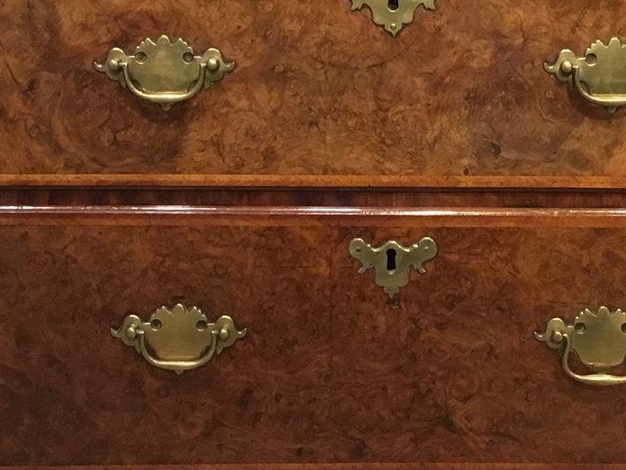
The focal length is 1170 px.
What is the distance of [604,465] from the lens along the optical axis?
1.05 m

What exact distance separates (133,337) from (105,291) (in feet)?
0.15

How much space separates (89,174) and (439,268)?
309 mm

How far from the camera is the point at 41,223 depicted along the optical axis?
1021 mm

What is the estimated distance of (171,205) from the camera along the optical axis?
102 centimetres

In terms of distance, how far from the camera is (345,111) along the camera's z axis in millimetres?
983

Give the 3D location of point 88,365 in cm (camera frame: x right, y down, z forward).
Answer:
(-20, 11, 106)

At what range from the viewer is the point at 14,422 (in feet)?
3.53

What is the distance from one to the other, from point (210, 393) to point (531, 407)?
285 millimetres

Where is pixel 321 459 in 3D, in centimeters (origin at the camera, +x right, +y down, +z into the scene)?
(1, 20, 107)

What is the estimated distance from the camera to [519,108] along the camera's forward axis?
3.19ft

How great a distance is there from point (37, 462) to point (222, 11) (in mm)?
438

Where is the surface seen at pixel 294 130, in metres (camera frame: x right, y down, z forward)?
(-0.02, -0.09, 0.99)

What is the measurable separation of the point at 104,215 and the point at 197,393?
180 mm

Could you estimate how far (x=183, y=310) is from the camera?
1.04m

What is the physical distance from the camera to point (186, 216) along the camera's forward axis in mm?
1018

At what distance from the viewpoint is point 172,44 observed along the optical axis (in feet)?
3.18

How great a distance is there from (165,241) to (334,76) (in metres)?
0.21
